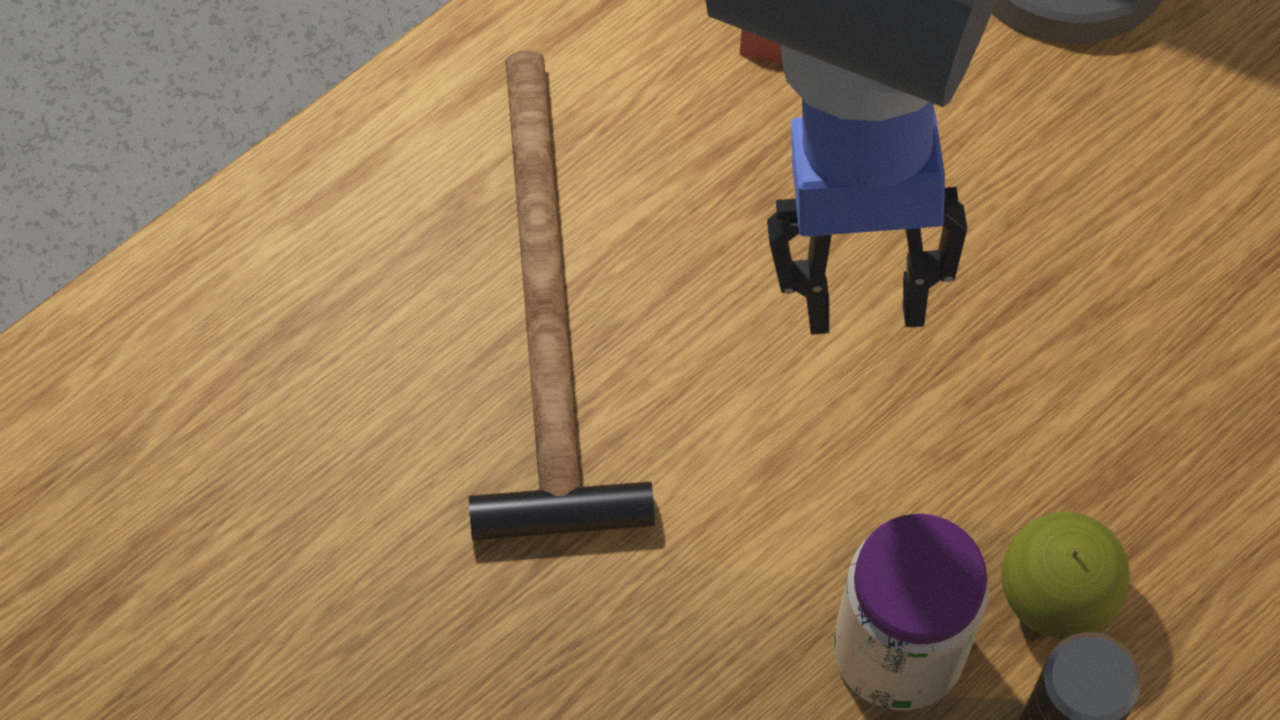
### Range to the hammer at 548,348?
1.76 meters

### What distance is the jar at 910,611 from the camera at?
1.58 meters

### How long would a straight line from the spot at pixel 1018,563 to the hammer at 548,348 be?
0.31 meters

### Quick one: depth of the spot at pixel 42,143?
2.58 meters

### Work out how far the spot at pixel 735,370 is from the camera's viewpoint.
1.79 meters

### At what distance from the camera does the spot at pixel 1027,14 appear?
1.86 meters

